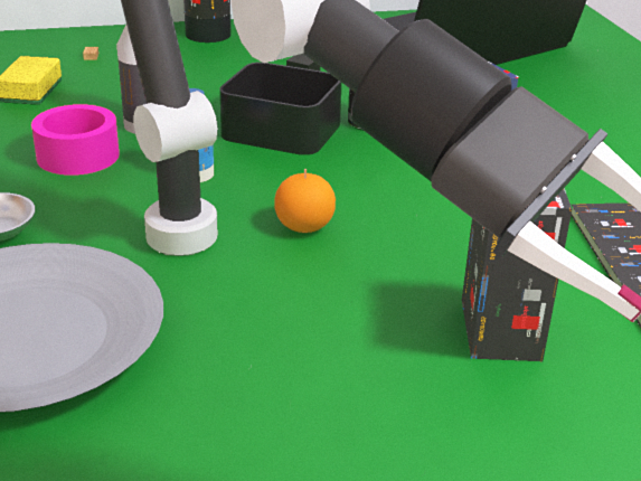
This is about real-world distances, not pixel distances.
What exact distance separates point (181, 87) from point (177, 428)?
1.124ft

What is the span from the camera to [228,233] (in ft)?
3.38

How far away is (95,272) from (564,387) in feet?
1.51

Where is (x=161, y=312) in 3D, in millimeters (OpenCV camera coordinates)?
(-146, 66, 864)

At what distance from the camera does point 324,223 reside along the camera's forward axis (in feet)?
3.34

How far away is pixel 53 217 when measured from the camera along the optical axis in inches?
41.30

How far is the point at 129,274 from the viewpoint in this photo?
92.2 cm

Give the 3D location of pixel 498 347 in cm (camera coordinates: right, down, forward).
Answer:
(16.0, 9.6, 84.8)

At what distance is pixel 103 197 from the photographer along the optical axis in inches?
42.94

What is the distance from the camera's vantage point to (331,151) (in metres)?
1.21

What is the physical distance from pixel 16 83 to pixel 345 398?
745 mm

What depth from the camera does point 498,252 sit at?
511mm

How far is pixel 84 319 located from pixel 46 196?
10.19 inches

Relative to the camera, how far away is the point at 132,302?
2.930ft

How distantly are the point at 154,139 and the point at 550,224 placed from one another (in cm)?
39.0

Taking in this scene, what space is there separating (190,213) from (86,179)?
0.21 metres

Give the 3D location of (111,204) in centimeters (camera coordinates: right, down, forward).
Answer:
(-24.0, -4.2, 107.8)

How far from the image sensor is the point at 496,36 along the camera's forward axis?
143.0 cm
